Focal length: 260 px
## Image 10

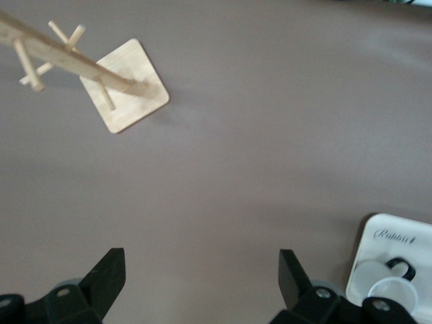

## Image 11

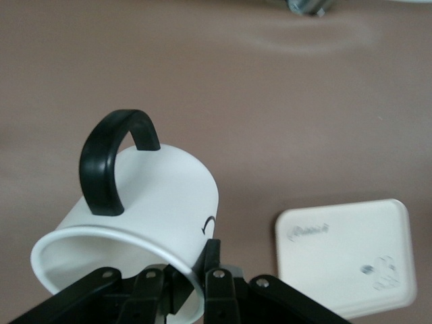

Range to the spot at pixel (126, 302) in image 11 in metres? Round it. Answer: 0.09 m
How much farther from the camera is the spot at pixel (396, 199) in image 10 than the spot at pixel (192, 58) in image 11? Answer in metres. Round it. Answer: 0.09 m
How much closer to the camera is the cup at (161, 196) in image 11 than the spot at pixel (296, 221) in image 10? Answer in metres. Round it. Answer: 0.46 m
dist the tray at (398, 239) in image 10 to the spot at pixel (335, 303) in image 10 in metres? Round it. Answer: 0.61 m
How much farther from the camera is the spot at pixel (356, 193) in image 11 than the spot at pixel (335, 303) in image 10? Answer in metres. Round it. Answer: 0.45 m
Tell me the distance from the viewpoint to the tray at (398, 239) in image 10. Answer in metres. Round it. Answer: 0.58 m
